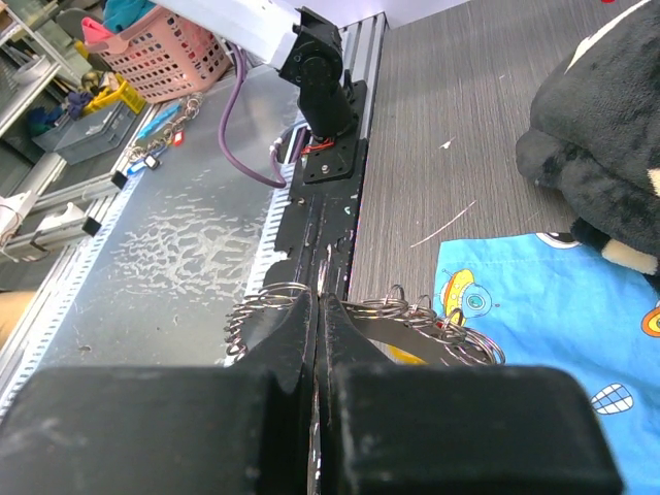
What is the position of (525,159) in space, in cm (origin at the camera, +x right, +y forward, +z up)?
(17.3, 34.6, 8.0)

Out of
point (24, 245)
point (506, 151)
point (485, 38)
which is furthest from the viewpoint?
point (24, 245)

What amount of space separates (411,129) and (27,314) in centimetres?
67.4

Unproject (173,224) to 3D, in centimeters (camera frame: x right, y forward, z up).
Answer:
(-23.2, 62.2, 4.3)

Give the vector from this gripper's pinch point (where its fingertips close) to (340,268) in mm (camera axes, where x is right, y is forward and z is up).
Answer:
(20, 283, 0)

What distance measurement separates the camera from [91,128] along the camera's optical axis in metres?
3.201

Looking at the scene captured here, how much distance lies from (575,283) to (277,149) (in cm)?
44.2

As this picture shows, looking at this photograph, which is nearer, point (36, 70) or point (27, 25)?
point (27, 25)

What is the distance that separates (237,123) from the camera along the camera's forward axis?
727 millimetres

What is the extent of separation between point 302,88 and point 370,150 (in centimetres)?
11.5

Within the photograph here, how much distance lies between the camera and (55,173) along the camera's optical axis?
336.5 centimetres

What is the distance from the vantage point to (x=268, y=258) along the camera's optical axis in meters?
0.486

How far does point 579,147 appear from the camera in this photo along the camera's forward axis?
28.8cm

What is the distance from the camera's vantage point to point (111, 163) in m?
3.024

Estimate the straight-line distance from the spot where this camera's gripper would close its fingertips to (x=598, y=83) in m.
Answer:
0.243

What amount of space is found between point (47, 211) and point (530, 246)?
919 mm

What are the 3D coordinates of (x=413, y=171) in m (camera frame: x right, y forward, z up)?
(0.103, 0.470, 0.093)

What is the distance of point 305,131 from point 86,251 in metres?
0.433

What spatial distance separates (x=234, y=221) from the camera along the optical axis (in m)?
0.559

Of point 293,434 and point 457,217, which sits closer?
point 293,434

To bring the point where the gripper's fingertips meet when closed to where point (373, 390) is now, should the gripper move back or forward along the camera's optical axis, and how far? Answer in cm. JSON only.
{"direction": "back", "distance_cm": 11.6}

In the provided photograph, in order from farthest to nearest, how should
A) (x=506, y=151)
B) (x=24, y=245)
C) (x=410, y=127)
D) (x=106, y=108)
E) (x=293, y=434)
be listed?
(x=106, y=108) > (x=24, y=245) > (x=410, y=127) > (x=506, y=151) > (x=293, y=434)

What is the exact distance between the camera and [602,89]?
254mm

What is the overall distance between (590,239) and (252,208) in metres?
0.396

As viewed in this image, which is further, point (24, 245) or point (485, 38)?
point (24, 245)

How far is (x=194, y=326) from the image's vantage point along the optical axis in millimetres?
475

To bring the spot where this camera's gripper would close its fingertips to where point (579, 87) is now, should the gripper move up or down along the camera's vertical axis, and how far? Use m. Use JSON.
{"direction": "up", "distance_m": 0.130}
